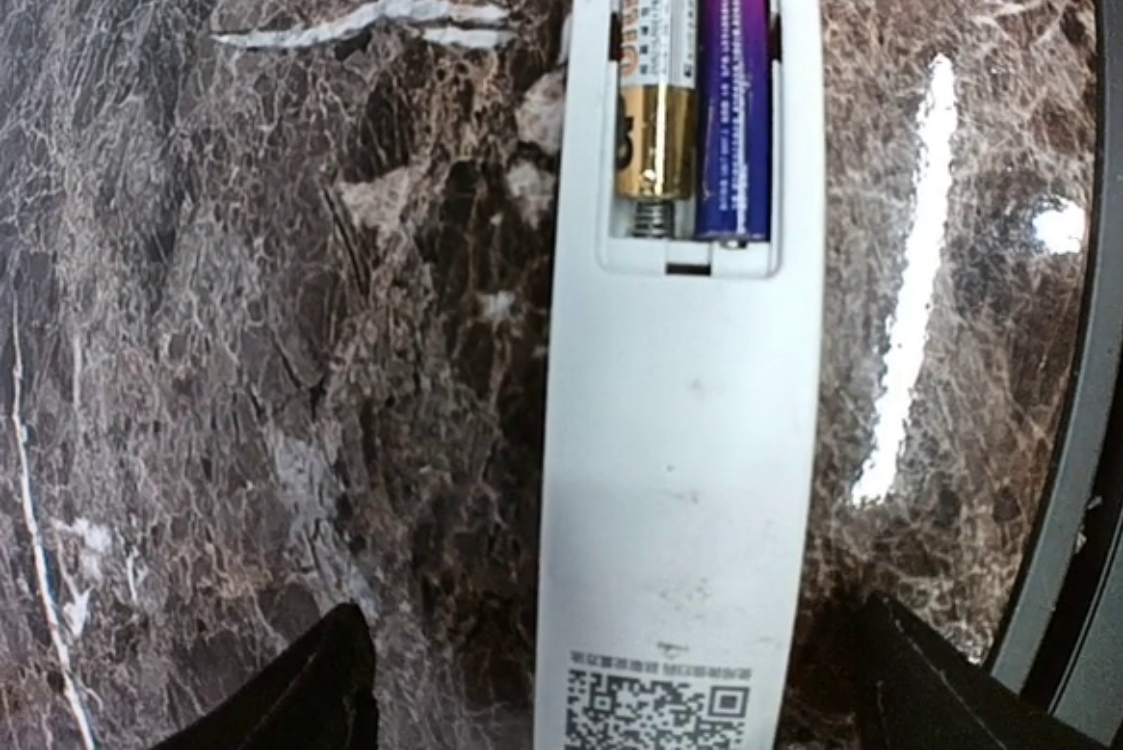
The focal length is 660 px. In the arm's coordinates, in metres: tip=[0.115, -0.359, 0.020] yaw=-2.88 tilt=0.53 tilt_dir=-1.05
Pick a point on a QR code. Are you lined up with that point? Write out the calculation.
QR code: at (613, 712)
Going straight down, the gripper lands at: (615, 640)
Gap right in the image ≈ 0.001 m
Gap up in the image ≈ -0.007 m
Image right, in the arm's axes = (cos(yaw), sin(yaw)) = (cos(-2.88), sin(-2.88)) = (-0.966, -0.259)
Image up, in the arm's axes = (-sin(yaw), cos(yaw)) = (0.259, -0.966)
Move = gap right × image right + gap up × image up = 0.001 × (-0.966, -0.259) + (-0.007) × (0.259, -0.966) = (-0.003, 0.007) m
New position = tip + move = (0.115, -0.359) + (-0.003, 0.007) = (0.112, -0.352) m
Distance to move = √((-0.003)² + 0.007²) = 0.008 m
Lined up (within 0.02 m)? 0.008 < 0.02, so yes
